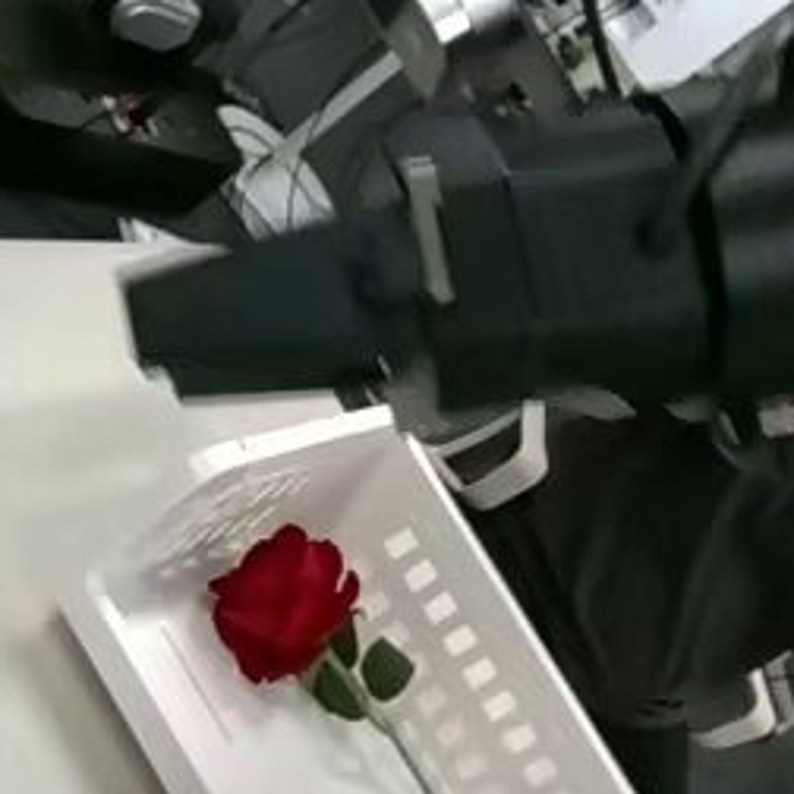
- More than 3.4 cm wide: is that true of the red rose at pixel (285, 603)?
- yes
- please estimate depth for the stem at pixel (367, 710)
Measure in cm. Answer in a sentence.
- The camera is separated from the stem at pixel (367, 710) by 76.3 cm.
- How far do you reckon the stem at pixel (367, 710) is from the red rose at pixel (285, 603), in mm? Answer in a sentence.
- The Euclidean distance from the stem at pixel (367, 710) to the red rose at pixel (285, 603) measures 103 mm.
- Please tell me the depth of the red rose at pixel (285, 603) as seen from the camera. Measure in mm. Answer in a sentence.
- From the lens, the red rose at pixel (285, 603) is about 706 mm away.
